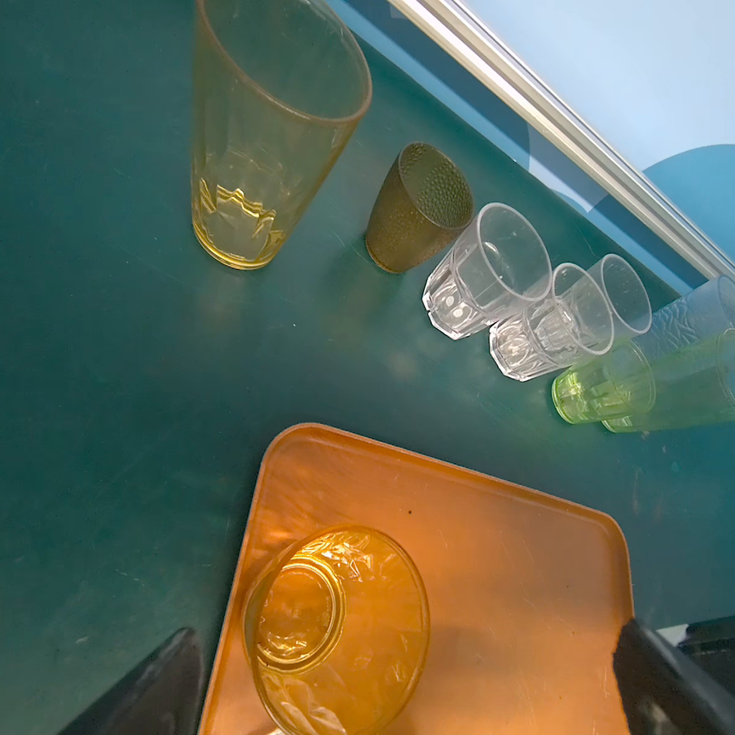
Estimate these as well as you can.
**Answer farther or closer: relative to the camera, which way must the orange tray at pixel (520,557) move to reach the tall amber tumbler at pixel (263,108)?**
closer

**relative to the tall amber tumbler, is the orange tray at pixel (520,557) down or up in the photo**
down

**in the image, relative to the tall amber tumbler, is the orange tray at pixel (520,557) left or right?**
right

